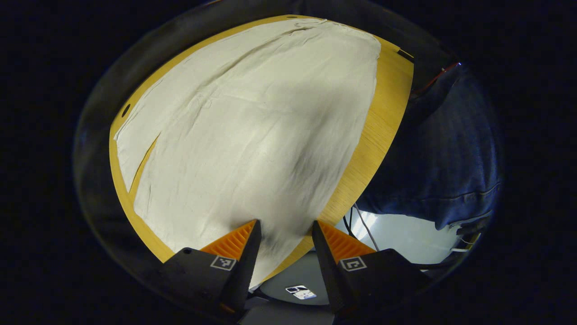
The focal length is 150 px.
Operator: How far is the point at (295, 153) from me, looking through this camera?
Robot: Roughly 15.3 centimetres.
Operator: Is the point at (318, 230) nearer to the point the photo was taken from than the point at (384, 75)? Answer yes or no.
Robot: yes
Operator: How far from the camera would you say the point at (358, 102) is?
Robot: Roughly 16.2 centimetres from the viewpoint.
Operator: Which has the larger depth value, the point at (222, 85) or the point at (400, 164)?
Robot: The point at (400, 164) is further away.
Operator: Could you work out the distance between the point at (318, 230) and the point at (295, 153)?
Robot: Looks like 9.6 centimetres.
